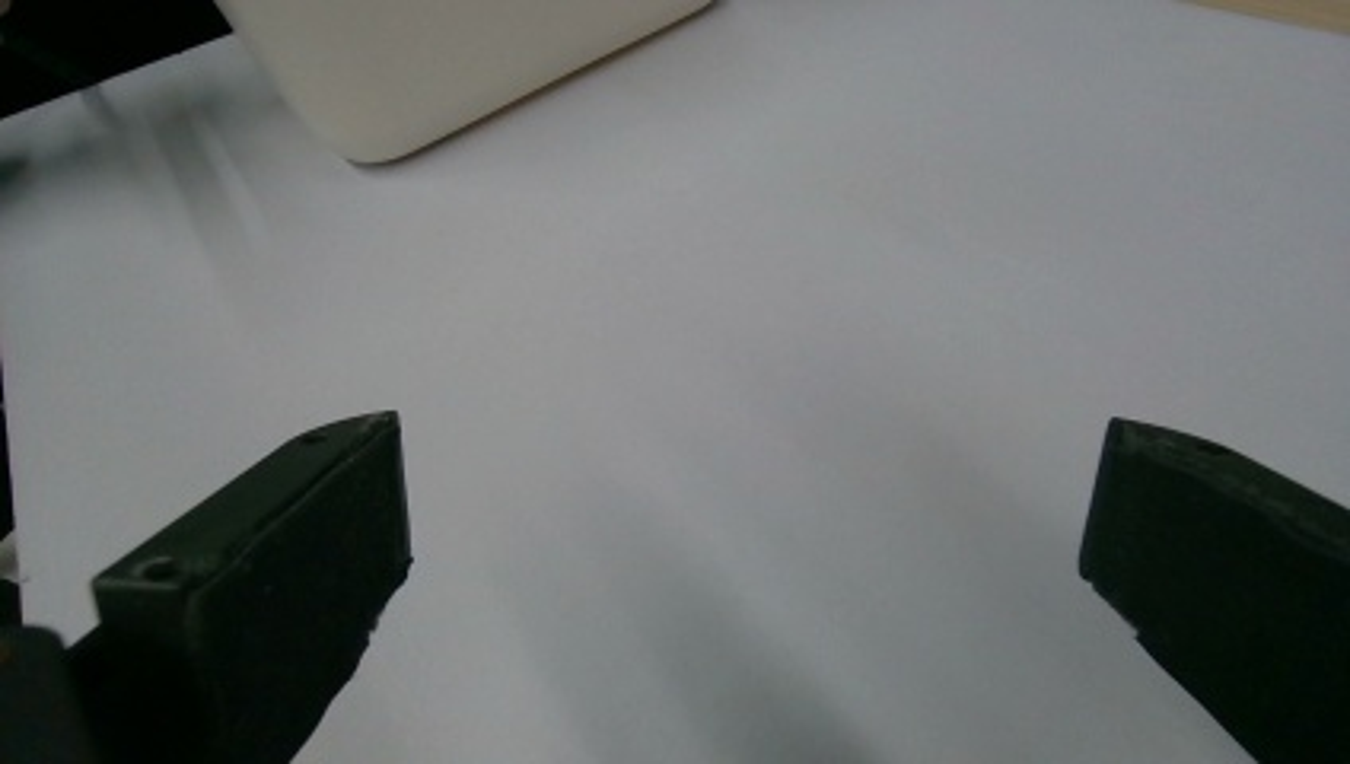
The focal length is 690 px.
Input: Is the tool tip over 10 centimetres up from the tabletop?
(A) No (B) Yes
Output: A
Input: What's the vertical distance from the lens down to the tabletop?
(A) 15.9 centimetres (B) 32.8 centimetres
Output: A
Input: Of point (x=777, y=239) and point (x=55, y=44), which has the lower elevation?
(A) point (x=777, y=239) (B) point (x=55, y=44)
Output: A
